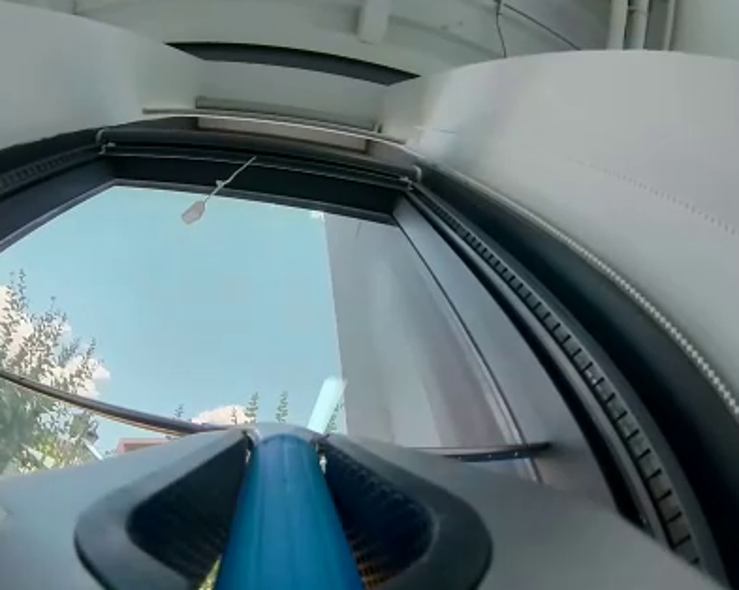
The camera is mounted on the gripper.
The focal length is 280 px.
In camera coordinates, the spot at (440,175) has a depth of fifty-five centimetres.
The actual distance between the spot at (519,218) and the spot at (516,290) is close to twelve centimetres.
For the spot at (519,218) versus the spot at (226,44), closer to the camera is the spot at (519,218).
The camera sees the spot at (497,226) at a depth of thirty-eight centimetres.
Of the two, the spot at (452,119) and the spot at (516,290), the farther is the spot at (452,119).
By my estimate, the spot at (79,151) is thirty-two centimetres from the camera.
